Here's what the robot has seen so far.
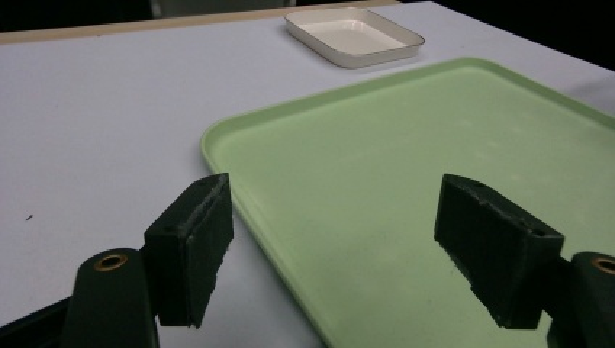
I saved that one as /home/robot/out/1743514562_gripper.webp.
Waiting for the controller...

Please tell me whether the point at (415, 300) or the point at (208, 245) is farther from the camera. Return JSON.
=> {"estimate": "point at (415, 300)"}
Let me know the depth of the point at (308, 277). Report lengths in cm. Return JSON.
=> {"estimate_cm": 16.7}
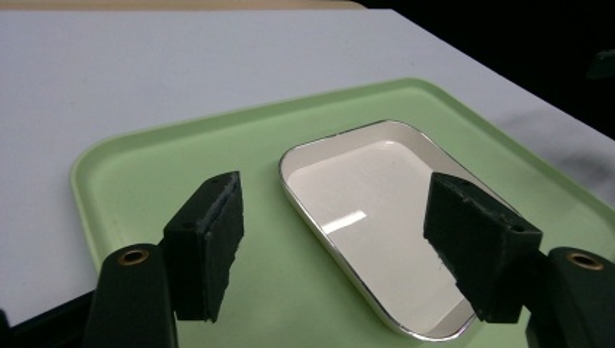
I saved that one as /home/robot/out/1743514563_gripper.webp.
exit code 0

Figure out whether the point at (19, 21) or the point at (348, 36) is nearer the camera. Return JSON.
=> {"estimate": "point at (19, 21)"}
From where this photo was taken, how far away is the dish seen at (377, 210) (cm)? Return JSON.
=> {"estimate_cm": 23.3}
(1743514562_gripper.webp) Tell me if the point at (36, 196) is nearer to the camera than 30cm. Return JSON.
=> {"estimate": true}
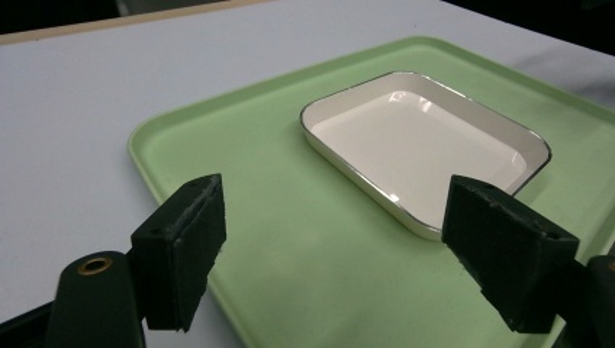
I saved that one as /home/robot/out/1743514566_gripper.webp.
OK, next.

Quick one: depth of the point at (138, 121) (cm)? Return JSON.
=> {"estimate_cm": 26.4}
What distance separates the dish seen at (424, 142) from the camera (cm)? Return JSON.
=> {"estimate_cm": 26.1}
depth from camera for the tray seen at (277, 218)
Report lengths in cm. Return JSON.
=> {"estimate_cm": 19.7}
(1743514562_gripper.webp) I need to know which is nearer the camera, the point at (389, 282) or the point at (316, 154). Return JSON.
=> {"estimate": "point at (389, 282)"}
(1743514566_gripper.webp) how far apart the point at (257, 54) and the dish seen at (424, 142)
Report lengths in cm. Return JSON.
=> {"estimate_cm": 21.9}
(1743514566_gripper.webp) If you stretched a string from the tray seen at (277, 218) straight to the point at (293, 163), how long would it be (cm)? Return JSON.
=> {"estimate_cm": 5.2}
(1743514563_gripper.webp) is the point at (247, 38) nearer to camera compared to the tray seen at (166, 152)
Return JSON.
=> {"estimate": false}
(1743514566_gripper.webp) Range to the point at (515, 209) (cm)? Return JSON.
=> {"estimate_cm": 7.5}
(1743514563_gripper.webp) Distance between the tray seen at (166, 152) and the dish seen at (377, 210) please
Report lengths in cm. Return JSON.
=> {"estimate_cm": 15.9}
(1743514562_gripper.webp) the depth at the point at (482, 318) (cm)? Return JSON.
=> {"estimate_cm": 16.1}
